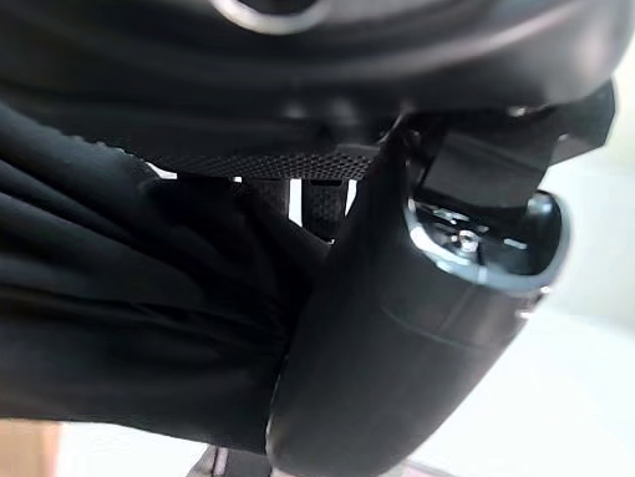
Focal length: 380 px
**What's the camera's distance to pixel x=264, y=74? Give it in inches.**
Around 2.0 in

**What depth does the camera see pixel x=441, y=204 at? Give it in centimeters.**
Around 6.2 cm

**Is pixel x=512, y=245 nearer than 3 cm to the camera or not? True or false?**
False

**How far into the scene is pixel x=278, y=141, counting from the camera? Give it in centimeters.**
Around 6.7 cm

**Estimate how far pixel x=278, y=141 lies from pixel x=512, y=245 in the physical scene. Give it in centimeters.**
Around 4.4 cm

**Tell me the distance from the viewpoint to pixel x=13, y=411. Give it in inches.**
Around 3.5 in

